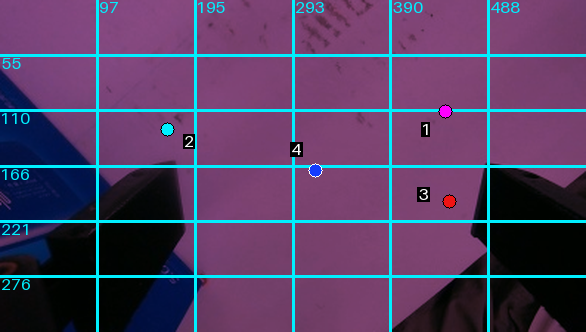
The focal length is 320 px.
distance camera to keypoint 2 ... 25.5 cm
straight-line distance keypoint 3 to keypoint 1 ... 7.6 cm
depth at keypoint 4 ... 26.3 cm
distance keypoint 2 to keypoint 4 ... 12.3 cm
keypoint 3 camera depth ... 27.0 cm
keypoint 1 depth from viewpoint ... 26.0 cm
